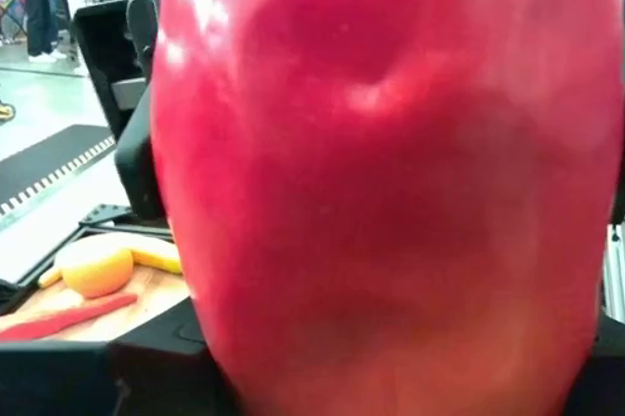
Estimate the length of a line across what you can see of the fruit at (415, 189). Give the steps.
Physical size ≈ 6.2 cm
Edges: (160, 189), (615, 189)
Apparent size = 615 - 160 = 455 px
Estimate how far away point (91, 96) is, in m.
3.808
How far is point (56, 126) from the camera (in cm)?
312.6
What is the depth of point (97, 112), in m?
3.434
